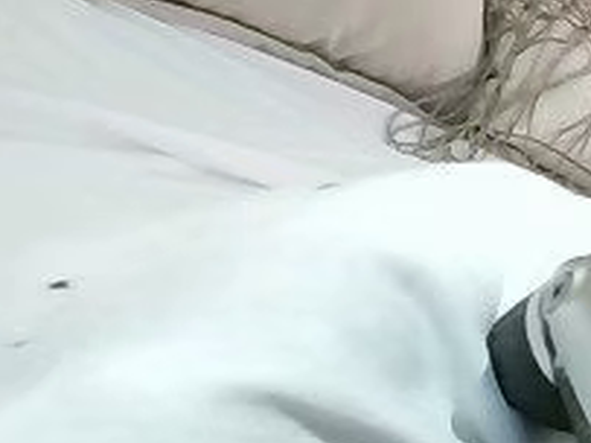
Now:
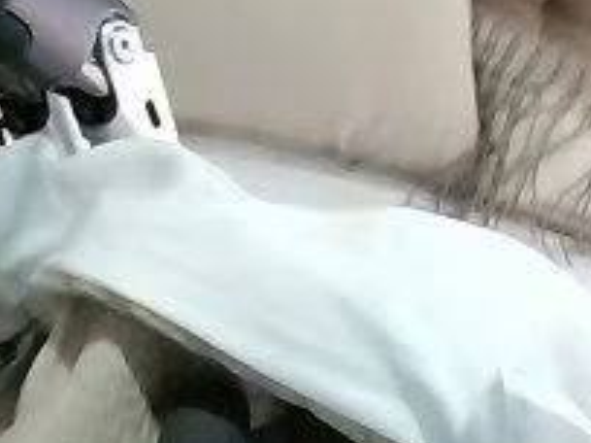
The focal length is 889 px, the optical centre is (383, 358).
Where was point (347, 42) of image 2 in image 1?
out of view
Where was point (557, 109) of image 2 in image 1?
[568, 42]
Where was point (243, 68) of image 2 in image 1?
out of view
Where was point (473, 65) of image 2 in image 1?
out of view
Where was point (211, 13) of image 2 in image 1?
out of view
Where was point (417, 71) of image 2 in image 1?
out of view
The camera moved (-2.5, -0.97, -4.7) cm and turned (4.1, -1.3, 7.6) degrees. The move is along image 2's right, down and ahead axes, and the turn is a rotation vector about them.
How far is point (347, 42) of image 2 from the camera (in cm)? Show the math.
Match in image 1: out of view, so can't triangulate
Depth by eye ≈ 97.0 cm
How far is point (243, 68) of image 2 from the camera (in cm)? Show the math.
Match in image 1: out of view, so can't triangulate
Depth by eye ≈ 88.1 cm
